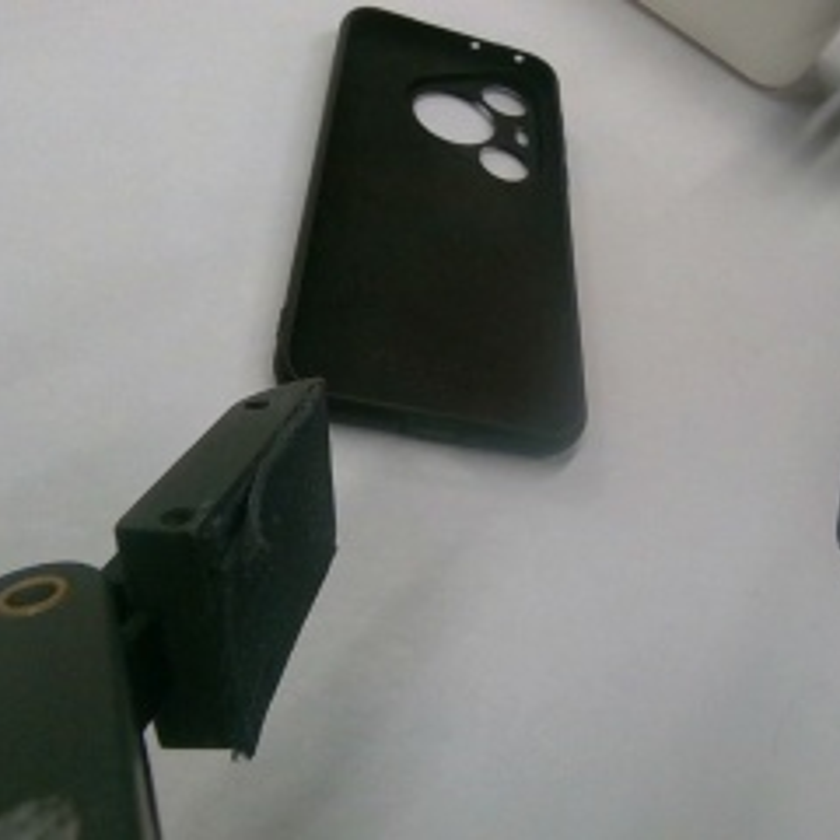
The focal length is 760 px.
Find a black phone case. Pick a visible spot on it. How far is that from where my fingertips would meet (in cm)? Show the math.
Where the fingertips would meet: at (580, 463), depth: about 11.2 cm
Black phone case: at (432, 306), depth: about 20.7 cm
Forward = object depth - fingertip depth = 20.7 - 11.2 = 9.5 cm
Right of the fingertips: about -3.1 cm
Down from the fingertips: about -3.7 cm
Distance = sqrt(forward^2 + right^2 + down^2) = sqrt(9.5^2 + (-3.1)^2 + (-3.7)^2) = 10.7 cm
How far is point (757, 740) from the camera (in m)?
0.17
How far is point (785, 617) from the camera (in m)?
0.19
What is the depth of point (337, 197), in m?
0.22
